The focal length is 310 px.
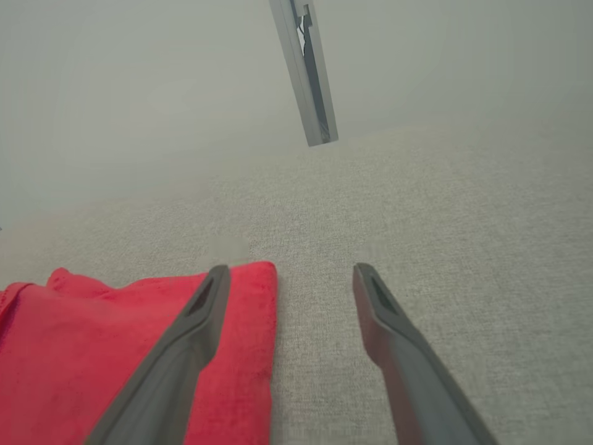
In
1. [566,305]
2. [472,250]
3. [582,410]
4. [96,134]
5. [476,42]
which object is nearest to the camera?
[582,410]

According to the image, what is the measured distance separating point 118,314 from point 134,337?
1.16 inches

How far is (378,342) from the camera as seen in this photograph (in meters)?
0.079

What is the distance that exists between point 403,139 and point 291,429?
0.974 ft

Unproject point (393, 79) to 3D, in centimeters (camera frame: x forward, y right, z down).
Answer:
(60.7, 18.4, -27.1)

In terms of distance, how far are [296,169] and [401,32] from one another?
15.93 inches

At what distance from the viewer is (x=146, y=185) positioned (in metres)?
0.761

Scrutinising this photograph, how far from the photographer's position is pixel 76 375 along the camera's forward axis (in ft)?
0.466

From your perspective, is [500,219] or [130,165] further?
[130,165]

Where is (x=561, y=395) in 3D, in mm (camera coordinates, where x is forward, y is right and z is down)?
(112, 103, 67)

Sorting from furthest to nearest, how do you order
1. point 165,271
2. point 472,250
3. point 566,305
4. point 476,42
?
1. point 476,42
2. point 165,271
3. point 472,250
4. point 566,305

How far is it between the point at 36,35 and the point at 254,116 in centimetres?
44.5

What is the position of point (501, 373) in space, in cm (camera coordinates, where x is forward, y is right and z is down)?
(12.3, 8.5, 6.3)

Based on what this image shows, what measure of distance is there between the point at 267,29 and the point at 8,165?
72.3 cm

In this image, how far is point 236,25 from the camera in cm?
57.2

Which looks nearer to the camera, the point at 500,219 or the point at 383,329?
the point at 383,329

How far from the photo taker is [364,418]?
0.122m

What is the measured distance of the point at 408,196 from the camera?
0.773 ft

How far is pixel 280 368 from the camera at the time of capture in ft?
0.485

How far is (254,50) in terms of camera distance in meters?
0.594

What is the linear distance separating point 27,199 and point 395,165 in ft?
3.175

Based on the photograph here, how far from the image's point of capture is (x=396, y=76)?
0.604 metres
